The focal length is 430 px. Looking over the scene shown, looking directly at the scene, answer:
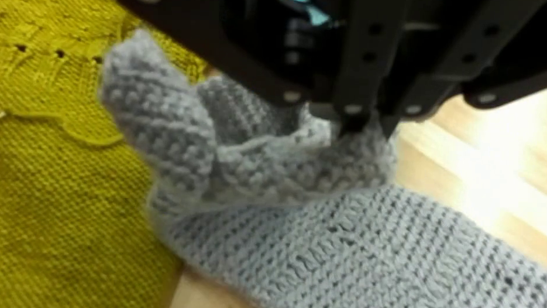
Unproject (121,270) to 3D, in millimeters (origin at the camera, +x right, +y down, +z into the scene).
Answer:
(-67, 51, 185)

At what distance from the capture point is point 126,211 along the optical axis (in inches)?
7.65

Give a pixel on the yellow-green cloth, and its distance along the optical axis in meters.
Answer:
[31, 215], 0.186 meters

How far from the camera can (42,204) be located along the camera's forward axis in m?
0.19

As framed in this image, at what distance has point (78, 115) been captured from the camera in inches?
7.93

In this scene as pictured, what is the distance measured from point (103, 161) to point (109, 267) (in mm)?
48

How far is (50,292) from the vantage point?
17.7 centimetres

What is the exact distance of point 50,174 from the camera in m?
0.19

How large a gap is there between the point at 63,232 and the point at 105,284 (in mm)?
29

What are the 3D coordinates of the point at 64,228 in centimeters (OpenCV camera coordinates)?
(-9.2, 3.3, 18.6)

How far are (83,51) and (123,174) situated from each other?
6.5cm

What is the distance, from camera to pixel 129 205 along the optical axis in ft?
0.64

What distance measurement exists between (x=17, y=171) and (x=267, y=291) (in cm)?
12.3

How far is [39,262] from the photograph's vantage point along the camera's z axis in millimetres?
181

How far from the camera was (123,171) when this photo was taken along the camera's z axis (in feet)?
0.65
